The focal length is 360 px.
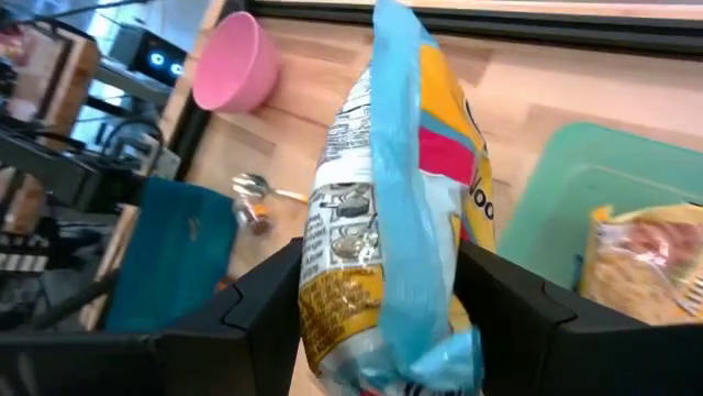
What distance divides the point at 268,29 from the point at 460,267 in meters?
0.590

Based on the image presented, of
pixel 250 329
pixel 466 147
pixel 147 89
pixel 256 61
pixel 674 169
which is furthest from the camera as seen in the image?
pixel 147 89

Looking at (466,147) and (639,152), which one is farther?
(639,152)

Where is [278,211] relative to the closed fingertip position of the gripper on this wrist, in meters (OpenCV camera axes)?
(-0.106, 0.002, 0.371)

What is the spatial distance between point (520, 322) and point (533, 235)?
247 mm

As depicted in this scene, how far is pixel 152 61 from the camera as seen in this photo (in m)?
2.070

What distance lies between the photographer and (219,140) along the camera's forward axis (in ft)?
1.988

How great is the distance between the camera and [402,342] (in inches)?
2.53

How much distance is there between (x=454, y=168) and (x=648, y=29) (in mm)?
295

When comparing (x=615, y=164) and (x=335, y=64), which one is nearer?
(x=615, y=164)

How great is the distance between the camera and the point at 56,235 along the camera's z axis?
4.884ft

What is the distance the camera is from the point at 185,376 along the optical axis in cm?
3.9

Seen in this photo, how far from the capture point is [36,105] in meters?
1.418

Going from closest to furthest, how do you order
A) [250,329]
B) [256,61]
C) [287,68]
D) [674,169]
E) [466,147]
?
[250,329] < [466,147] < [674,169] < [256,61] < [287,68]

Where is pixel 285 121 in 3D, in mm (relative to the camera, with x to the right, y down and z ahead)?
(-92, -107, 512)

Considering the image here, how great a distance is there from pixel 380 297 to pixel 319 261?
0.051ft

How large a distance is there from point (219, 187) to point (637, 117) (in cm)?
53.0

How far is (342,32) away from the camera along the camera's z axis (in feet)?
1.576

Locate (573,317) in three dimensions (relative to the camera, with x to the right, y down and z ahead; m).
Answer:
(0.040, 0.021, 0.063)

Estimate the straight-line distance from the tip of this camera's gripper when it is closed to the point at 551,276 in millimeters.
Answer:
228

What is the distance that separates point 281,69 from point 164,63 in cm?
195.6

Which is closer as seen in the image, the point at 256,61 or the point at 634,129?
the point at 634,129

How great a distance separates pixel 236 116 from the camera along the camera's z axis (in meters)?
0.589

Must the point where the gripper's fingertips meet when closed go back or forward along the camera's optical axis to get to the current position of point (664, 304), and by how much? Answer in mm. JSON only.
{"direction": "forward", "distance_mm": 76}

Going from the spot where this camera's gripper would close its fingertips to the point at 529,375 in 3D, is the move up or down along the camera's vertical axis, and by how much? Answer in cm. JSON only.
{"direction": "down", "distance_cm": 1.7}

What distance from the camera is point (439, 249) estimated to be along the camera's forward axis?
70 mm

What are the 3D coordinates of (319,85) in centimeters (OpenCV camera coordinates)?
(-4.1, -15.1, 48.5)
